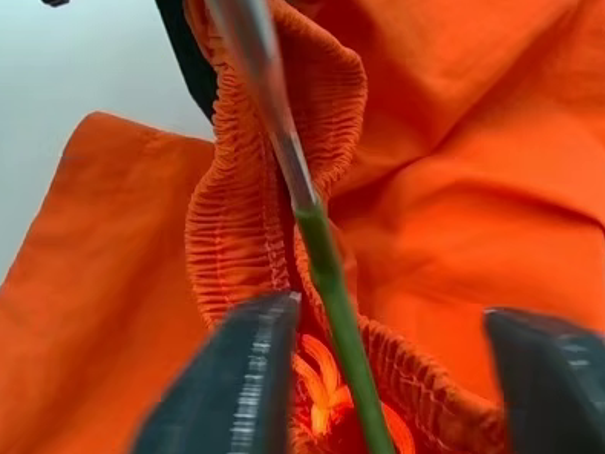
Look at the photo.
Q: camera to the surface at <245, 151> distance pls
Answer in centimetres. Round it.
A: Approximately 14 cm.
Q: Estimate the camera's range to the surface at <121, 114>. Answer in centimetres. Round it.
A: Approximately 29 cm.
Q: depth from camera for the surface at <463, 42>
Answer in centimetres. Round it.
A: Approximately 22 cm.
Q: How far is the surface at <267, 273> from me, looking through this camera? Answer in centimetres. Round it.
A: Approximately 14 cm.
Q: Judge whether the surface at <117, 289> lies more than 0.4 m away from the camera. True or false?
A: False.
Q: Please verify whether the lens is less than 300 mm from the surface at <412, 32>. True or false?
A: True.
